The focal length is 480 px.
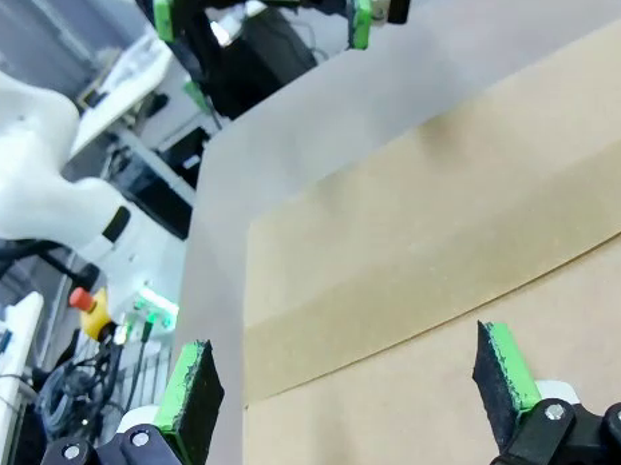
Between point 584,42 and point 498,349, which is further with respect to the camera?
point 584,42

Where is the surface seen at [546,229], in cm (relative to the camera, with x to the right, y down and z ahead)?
(10.2, -0.1, 19.4)

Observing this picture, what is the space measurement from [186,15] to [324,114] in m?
0.341

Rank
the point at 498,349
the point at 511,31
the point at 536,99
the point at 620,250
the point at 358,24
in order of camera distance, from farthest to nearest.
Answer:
the point at 511,31, the point at 536,99, the point at 358,24, the point at 620,250, the point at 498,349

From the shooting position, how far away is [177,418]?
0.105m

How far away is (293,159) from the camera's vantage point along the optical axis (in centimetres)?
52.2

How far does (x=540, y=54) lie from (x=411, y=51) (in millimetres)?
167

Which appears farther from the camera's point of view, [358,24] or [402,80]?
[402,80]

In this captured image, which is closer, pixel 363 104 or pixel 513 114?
pixel 513 114

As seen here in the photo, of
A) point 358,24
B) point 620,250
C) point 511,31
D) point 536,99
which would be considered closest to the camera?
point 620,250

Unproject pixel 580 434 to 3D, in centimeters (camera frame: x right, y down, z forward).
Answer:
(5.6, 4.3, 8.5)

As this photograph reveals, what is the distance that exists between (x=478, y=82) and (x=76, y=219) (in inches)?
20.95

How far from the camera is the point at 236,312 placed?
41.3 centimetres

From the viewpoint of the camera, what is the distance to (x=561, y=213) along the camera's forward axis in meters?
0.194

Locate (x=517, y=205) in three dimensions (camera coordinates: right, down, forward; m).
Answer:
(0.096, -0.013, 0.213)

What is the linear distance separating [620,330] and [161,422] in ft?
0.504

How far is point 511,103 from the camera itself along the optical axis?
0.846 ft

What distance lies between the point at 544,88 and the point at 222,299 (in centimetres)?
31.3

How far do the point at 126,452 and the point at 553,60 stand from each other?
29.6cm

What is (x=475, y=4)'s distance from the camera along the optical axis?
571mm

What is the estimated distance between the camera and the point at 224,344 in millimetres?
394

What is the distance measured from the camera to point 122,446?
0.095 m

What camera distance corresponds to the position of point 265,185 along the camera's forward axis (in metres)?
0.518
